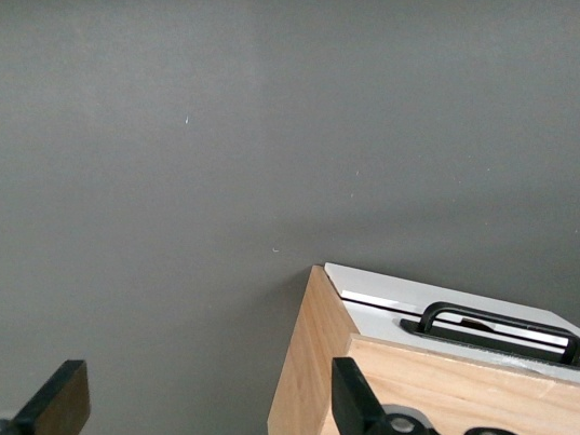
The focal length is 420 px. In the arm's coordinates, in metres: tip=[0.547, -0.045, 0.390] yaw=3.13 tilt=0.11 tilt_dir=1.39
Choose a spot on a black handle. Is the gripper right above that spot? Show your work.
Black handle: pixel (444, 309)
Where the gripper would land: (235, 215)
Offset right in the image ≈ 0.210 m
Offset up in the image ≈ -0.070 m
Image right, in the arm's axes = (cos(yaw), sin(yaw)) = (cos(3.13), sin(3.13)) = (-1.000, 0.012)
Image up, in the arm's axes = (-sin(yaw), cos(yaw)) = (-0.012, -1.000)
Move = offset right × image right + offset up × image up = 0.210 × (-1.000, 0.012) + (-0.070) × (-0.012, -1.000) = (-0.209, 0.073) m
New position = tip + move = (0.547, -0.045) + (-0.209, 0.073) = (0.338, 0.028) m
Distance to move = √((-0.209)² + 0.073²) = 0.221 m
Lined up (within 0.02 m)? 0.221 ≥ 0.02, so no
